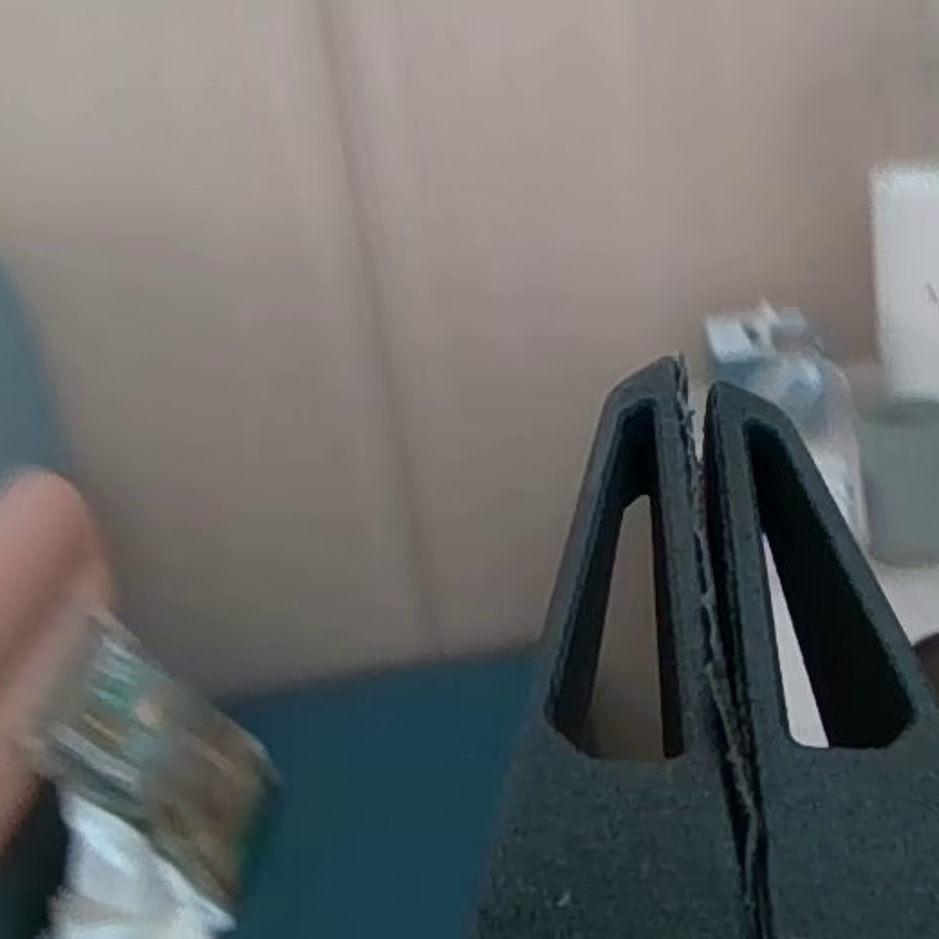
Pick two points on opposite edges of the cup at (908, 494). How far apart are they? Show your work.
Real span ≈ 12.8 cm
Opposite edges: (908, 398), (908, 566)
Apparent span = 566 - 398 = 168 px
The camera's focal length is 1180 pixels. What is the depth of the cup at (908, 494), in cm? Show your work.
Distance from the camera = focal length · real span / apparent span = 1180 · 12.8 / 168 = 89.9 cm
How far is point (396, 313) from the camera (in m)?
1.362
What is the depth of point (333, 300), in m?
1.348
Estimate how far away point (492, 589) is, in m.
1.496
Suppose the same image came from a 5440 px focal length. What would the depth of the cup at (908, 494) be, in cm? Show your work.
Distance from the camera = focal length · real span / apparent span = 5440 · 12.8 / 168 = 414.5 cm
